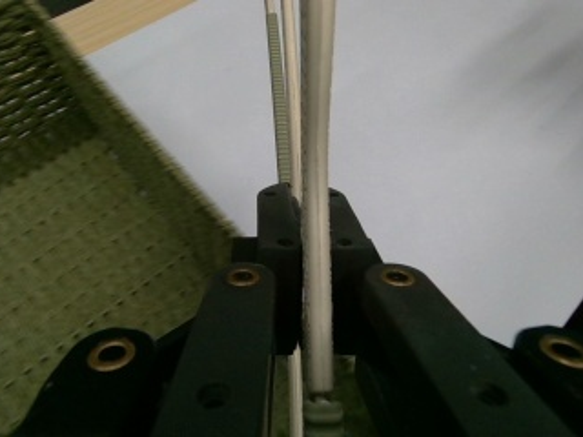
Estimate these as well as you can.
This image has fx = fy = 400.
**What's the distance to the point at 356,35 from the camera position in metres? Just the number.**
0.456

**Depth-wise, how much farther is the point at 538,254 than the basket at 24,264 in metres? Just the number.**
0.060

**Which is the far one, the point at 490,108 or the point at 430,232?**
point at 490,108

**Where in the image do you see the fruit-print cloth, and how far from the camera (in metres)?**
Fruit-print cloth not found.

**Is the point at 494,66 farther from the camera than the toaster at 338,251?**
Toaster not found.

